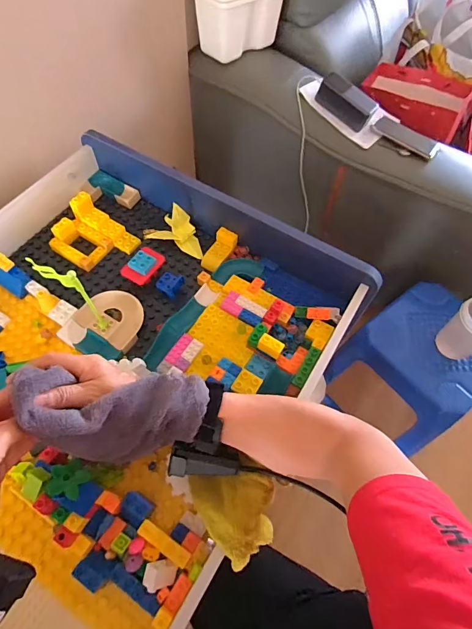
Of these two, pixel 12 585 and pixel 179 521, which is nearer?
pixel 12 585

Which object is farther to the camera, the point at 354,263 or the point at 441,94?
the point at 441,94

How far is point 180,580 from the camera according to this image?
1.281ft

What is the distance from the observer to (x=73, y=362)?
0.347 metres

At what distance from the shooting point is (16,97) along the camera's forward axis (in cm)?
75.0

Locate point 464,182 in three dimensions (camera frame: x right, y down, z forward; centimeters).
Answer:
(50.2, -29.0, 81.0)

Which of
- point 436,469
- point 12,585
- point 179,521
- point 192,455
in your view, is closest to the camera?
point 12,585

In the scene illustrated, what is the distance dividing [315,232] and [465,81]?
1.778ft

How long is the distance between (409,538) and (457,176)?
817mm

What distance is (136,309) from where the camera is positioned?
557 millimetres

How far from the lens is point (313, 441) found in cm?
37.4

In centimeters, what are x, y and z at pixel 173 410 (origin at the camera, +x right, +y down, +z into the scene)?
(-6.1, 9.3, 35.8)

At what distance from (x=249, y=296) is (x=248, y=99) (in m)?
0.578

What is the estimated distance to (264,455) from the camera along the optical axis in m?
0.379

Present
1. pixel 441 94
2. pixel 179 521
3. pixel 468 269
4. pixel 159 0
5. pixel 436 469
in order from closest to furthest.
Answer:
pixel 179 521, pixel 159 0, pixel 468 269, pixel 441 94, pixel 436 469

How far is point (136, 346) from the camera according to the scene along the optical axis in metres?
0.541

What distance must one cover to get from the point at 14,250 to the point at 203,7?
64.9 centimetres

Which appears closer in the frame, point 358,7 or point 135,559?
point 135,559

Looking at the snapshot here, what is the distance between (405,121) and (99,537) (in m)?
1.130

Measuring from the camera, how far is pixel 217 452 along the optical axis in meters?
0.400

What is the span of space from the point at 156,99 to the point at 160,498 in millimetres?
843

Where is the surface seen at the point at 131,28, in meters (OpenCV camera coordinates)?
(-0.203, -0.554, 0.714)

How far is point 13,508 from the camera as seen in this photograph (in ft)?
1.439
